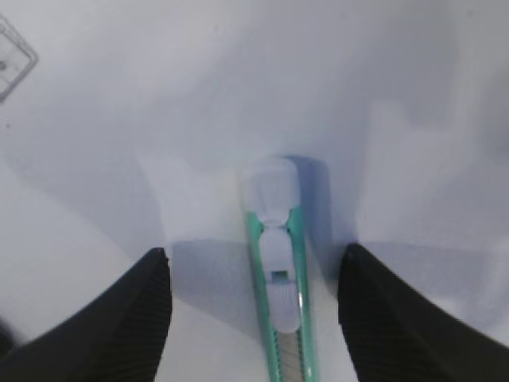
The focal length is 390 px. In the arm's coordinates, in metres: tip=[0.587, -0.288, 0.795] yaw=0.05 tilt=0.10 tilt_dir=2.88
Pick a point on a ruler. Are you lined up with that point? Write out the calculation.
Ruler: pixel (12, 60)
Where the gripper would land: (252, 257)
Error right in the picture: about -0.067 m
Error up in the picture: about 0.057 m
Picture right, in the arm's axes = (cos(yaw), sin(yaw)) = (cos(0.05), sin(0.05)) = (0.999, 0.050)
Picture up, in the arm's axes = (-sin(yaw), cos(yaw)) = (-0.050, 0.999)
Move = error right * picture right + error up * picture up = -0.067 * (0.999, 0.050) + 0.057 * (-0.050, 0.999) = (-0.070, 0.054) m
New position = tip + move = (0.587, -0.288) + (-0.070, 0.054) = (0.517, -0.234) m
Distance to move = sqrt((-0.070)^2 + 0.054^2) = 0.088 m
Lined up (within 0.02 m)? 0.088 >= 0.02, so no
